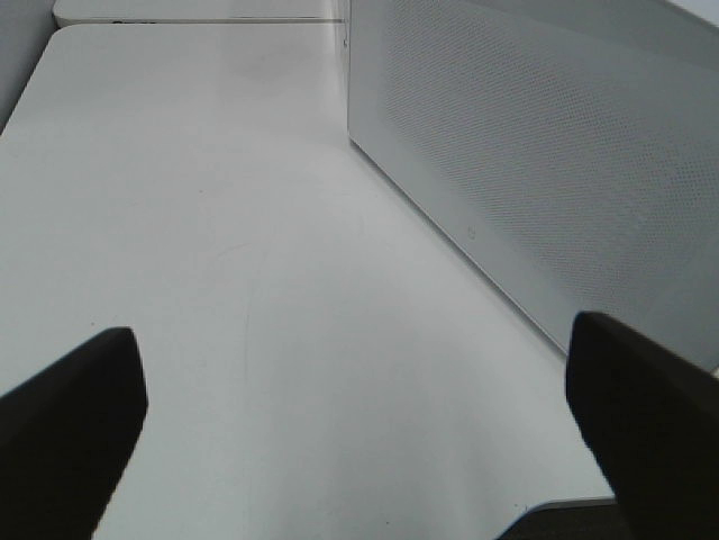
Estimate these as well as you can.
distance camera to point (87, 520): 9.7 cm
point (220, 278) range from camera: 45.1 cm
nearer of point (78, 241) and point (243, 65): Point (78, 241)
distant one of point (92, 494), point (225, 32): Point (225, 32)
point (227, 64) distance to camera: 64.5 cm
point (92, 494) to point (78, 241) straight line: 42.1 cm
distance from point (220, 278) to point (227, 64): 30.8 cm
